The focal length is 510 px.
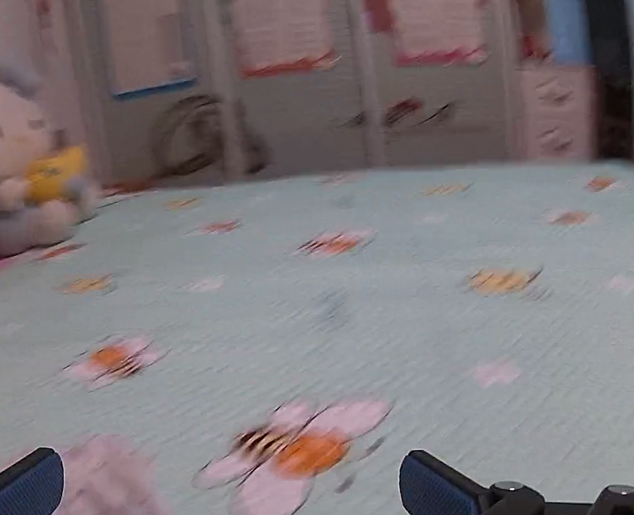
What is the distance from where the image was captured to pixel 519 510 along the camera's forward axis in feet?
0.258

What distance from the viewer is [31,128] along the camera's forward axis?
1270mm

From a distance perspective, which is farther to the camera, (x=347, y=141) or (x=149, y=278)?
(x=347, y=141)

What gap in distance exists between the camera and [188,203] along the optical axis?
1.450 metres

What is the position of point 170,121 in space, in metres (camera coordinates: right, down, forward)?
(-0.693, -0.686, 2.410)

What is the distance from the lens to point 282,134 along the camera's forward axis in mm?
2434

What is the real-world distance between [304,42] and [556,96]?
48.26 inches

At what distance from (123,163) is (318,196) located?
1.532m

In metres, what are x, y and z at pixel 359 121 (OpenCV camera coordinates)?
(0.211, -0.646, 2.385)

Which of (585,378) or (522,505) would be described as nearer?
(522,505)

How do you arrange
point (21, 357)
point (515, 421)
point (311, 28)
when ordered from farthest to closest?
point (311, 28) → point (21, 357) → point (515, 421)

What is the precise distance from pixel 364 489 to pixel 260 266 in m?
0.566

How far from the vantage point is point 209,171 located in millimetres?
2493

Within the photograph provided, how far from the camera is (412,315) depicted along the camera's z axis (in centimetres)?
69.8

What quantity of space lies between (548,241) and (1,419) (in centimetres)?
94.5

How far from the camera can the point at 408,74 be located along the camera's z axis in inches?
89.89

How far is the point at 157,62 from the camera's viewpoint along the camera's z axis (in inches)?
90.96

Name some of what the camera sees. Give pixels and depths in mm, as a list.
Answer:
- white cat plush (0,172): 1146 mm
